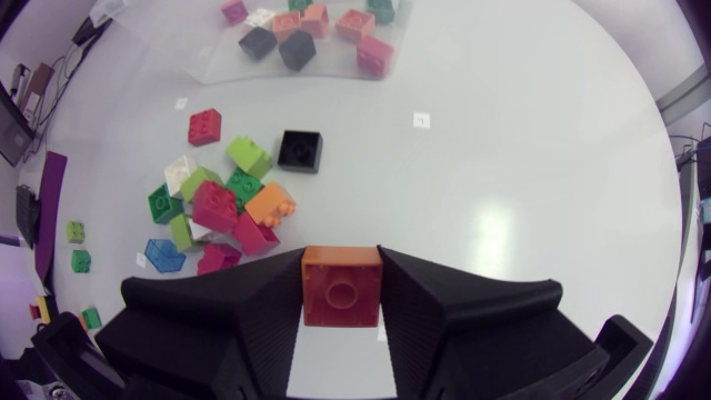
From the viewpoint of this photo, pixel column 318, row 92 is 0.239m away.
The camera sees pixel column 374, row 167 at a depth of 0.218m.
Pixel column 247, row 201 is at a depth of 0.199m.
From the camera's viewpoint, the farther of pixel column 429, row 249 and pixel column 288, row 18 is pixel column 429, row 249.
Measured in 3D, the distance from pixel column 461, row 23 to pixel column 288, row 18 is 0.230m.
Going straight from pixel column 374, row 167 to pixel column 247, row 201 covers 0.113m.
